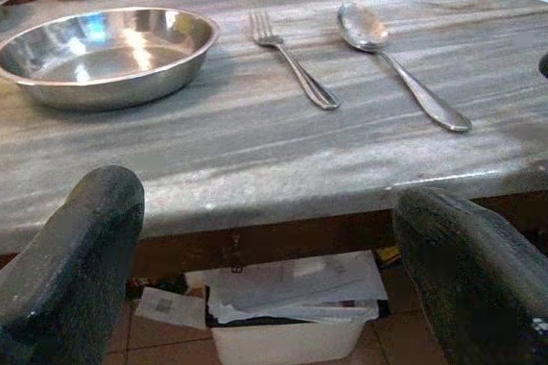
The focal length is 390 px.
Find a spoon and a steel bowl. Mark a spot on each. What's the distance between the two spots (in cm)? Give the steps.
Spoon: at (363, 31), depth ≈ 33.8 cm
Steel bowl: at (116, 59), depth ≈ 32.7 cm
Gap across the image ≈ 21.2 cm
Depth gap = 33.8 − 32.7 = 1.1 cm
Total distance = √(gap across the image² + depth gap²) = √(21.2² + 1.1²) = 21.2 cm
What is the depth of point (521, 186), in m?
0.216
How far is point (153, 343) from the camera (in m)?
0.862
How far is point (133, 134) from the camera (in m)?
0.251
